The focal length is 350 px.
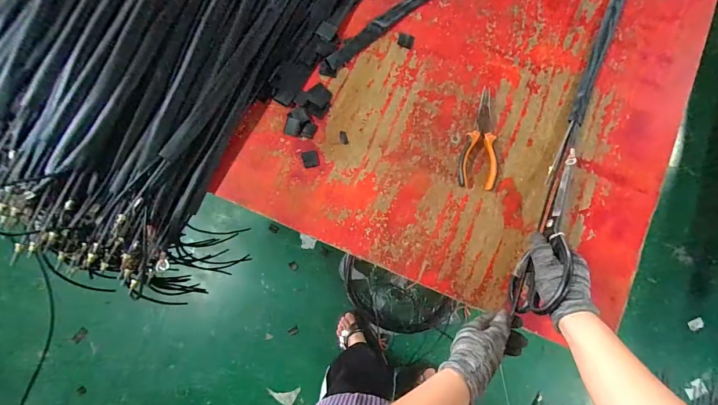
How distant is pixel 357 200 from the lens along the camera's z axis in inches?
21.43

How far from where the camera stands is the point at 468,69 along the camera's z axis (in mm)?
585

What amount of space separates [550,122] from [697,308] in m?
1.207

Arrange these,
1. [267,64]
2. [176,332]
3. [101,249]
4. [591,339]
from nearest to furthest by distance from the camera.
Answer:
[591,339] < [101,249] < [267,64] < [176,332]

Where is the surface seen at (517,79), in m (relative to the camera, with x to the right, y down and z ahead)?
(0.260, -0.200, 0.576)

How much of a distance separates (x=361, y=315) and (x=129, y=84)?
0.939 meters

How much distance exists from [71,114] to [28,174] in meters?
0.105

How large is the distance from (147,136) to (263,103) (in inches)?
6.88

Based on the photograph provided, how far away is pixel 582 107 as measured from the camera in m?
0.556

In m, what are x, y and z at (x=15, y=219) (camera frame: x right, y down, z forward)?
(-0.504, 0.026, 0.537)

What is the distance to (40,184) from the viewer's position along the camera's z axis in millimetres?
533

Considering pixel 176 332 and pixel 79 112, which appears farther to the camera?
pixel 176 332

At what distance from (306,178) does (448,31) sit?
344 mm

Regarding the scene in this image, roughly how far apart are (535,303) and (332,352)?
974mm

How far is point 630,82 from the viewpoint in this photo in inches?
22.31

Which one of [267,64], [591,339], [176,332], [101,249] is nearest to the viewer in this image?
[591,339]

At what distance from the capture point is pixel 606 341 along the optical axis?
356 millimetres

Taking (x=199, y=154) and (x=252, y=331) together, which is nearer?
(x=199, y=154)

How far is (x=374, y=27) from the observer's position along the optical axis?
1.978 ft

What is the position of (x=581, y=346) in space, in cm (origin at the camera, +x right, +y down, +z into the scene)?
(23.8, 15.4, 37.0)

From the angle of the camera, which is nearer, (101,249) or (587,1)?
(101,249)

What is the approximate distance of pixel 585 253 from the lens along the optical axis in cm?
52.4

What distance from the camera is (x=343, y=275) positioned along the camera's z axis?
125.6 cm
